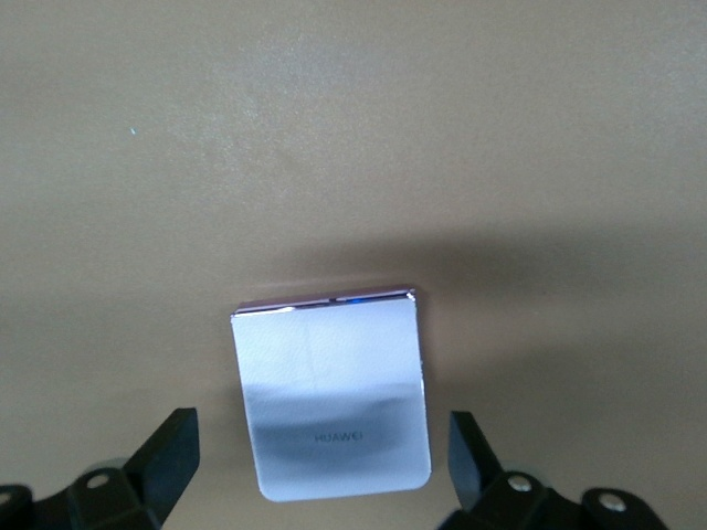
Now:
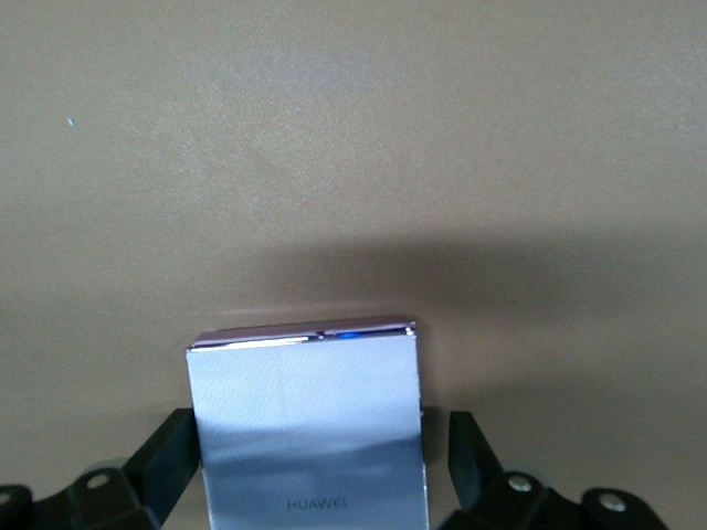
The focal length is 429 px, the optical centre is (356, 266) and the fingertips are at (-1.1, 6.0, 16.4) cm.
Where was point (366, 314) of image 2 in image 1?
[376, 284]
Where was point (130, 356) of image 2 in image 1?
[183, 323]
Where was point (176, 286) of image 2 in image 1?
[220, 264]
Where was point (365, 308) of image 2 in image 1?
[375, 279]
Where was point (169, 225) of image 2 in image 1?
[214, 214]
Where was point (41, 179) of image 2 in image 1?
[109, 178]
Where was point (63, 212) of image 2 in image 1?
[127, 205]
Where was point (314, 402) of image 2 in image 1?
[335, 354]
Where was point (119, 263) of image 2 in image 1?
[173, 246]
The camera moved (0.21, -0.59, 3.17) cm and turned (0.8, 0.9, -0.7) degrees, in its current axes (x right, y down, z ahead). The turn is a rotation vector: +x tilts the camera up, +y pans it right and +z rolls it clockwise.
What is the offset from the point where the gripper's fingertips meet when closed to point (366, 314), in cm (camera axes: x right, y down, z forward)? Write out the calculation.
Match in image 1: (376, 284)
Lens distortion: small
With the camera's turn undone = (376, 284) rotated by (-0.8, -0.9, 0.7) degrees = (369, 290)
Parallax in y = 290 - 314 = -24 px
Pixels from centre = 290 - 266 = 24 px
Depth = (focal length * move down - pixels from centre * move ahead) / parallax = (429 * (-0.59) - 24 * 3.17) / (-24) = (-253.11 - 76.08) / (-24) = -329.19 / (-24) = 13.7 cm
Right of the camera = (x - centre x) * depth / focal length = (366 - 356) * 13.7 / 429 = 0.3 cm
Down from the camera = (y - centre y) * depth / focal length = (314 - 266) * 13.7 / 429 = 1.5 cm
From the fingertips = (right, down, depth) - fingertips = (0.3, 1.5, 13.7) - (-1.1, 6.0, 16.4) = (1.4, -4.5, -2.7) cm
Is that point where the fingertips would close? no
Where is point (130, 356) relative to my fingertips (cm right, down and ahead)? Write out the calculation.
Match in image 1: (183, 323)
Lens distortion: small
With the camera's turn undone = (183, 323) rotated by (-0.8, -0.9, 0.7) degrees = (174, 327)
Parallax in x = 174 - 130 = 44 px
Pixels from centre = 174 - 356 = -182 px
Depth = (focal length * move right - pixels from centre * move ahead) / parallax = (429 * 0.21 - (-182) * 3.17) / 44 = (90.09 - (-576.94)) / 44 = 667.03 / 44 = 15.2 cm
Right of the camera = (x - centre x) * depth / focal length = (130 - 356) * 15.2 / 429 = -8.0 cm
Down from the camera = (y - centre y) * depth / focal length = (356 - 266) * 15.2 / 429 = 3.2 cm
From the fingertips = (right, down, depth) - fingertips = (-8.0, 3.2, 15.2) - (-1.1, 6.0, 16.4) = (-6.9, -2.8, -1.2) cm
Is that point where the fingertips would close? no
